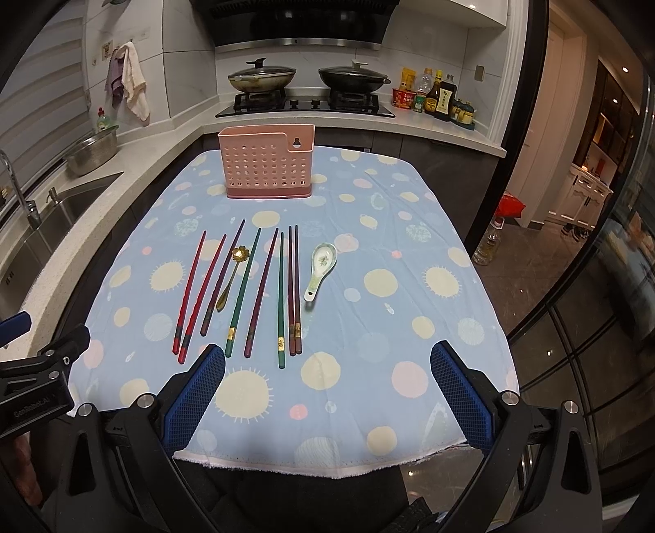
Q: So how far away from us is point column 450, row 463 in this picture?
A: 71.7 centimeters
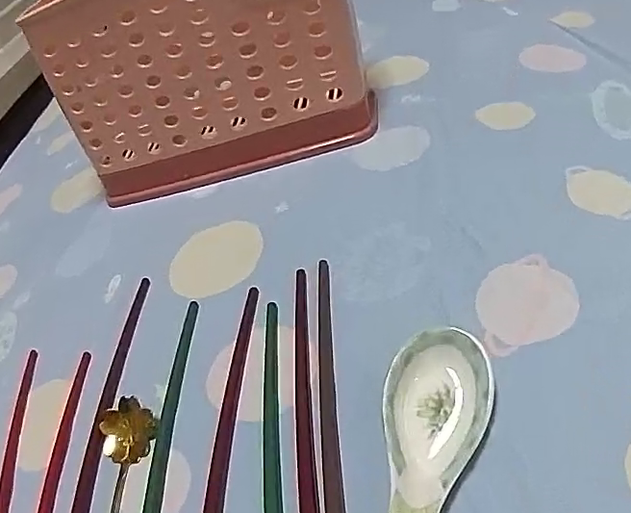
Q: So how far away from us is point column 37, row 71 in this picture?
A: 70.2 centimeters
